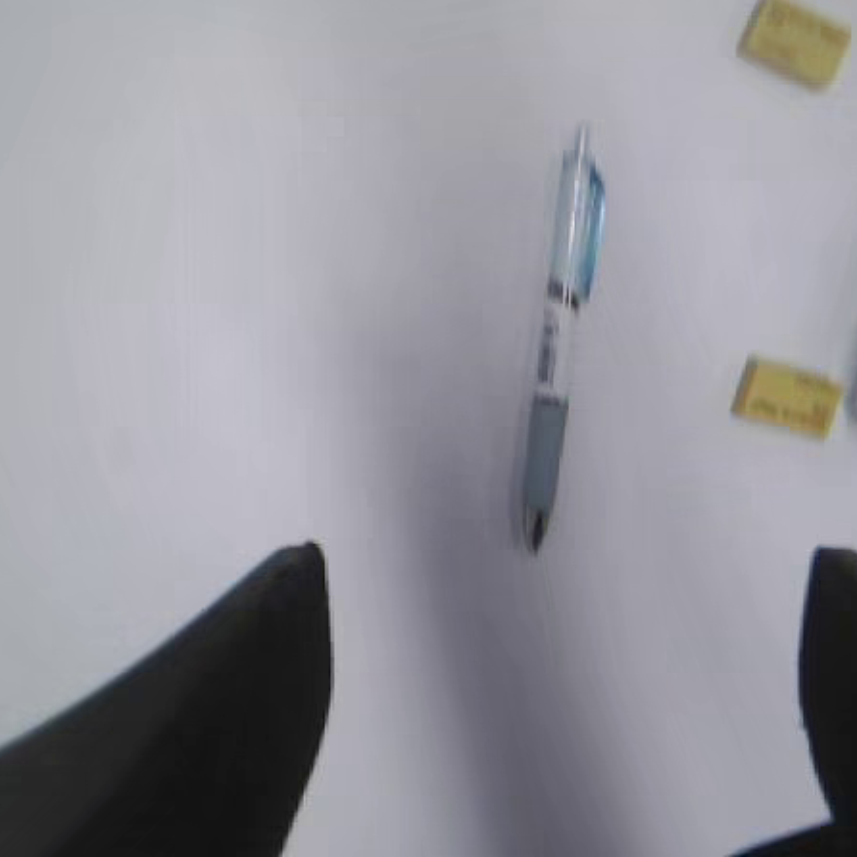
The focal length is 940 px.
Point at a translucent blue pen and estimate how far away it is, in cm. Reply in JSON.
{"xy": [579, 204], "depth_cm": 30.7}
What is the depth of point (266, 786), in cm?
9.7
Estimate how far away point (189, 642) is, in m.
0.09
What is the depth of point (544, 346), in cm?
31.1
